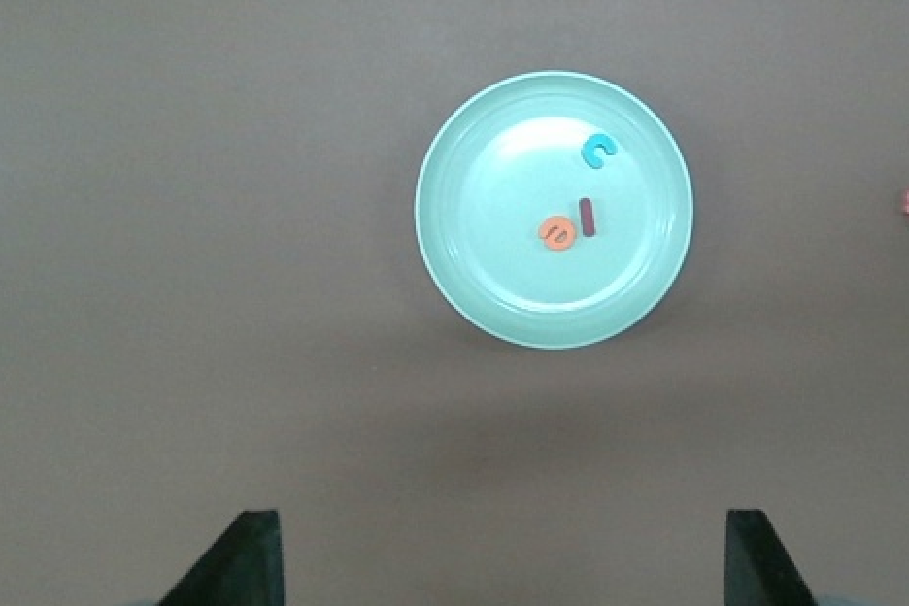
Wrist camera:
The separation between the fingertips and the green plate at [511, 272] measures 39.3 cm.
